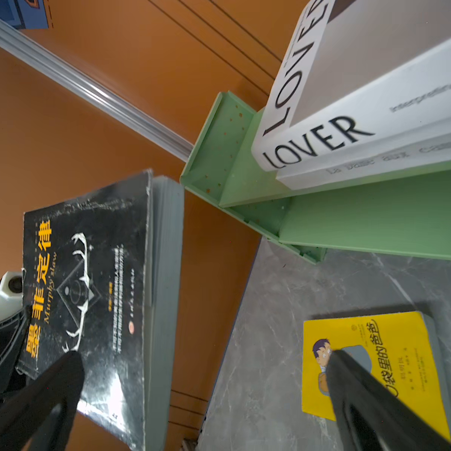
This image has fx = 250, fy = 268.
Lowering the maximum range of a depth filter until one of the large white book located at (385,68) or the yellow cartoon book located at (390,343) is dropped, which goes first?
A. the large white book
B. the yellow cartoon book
B
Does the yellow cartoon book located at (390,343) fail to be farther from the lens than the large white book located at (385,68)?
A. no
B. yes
A
